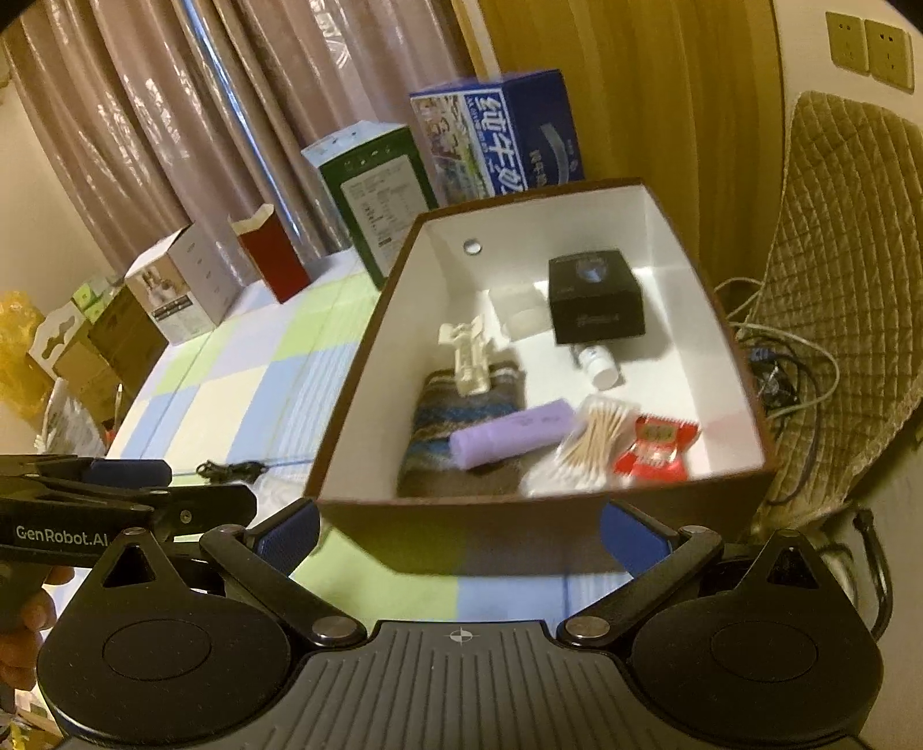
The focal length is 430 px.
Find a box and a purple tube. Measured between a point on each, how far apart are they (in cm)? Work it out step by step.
Box: at (505, 136), depth ≈ 43.2 cm
Purple tube: at (517, 433), depth ≈ 31.5 cm
Difference across the image ≈ 33.0 cm
Depth difference = 43.2 - 31.5 = 11.7 cm
Distance = sqrt(difference across the image^2 + depth difference^2) = sqrt(33.0^2 + 11.7^2) = 35.0 cm
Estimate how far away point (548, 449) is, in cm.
32.9
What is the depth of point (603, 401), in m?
0.315
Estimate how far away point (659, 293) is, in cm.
40.9
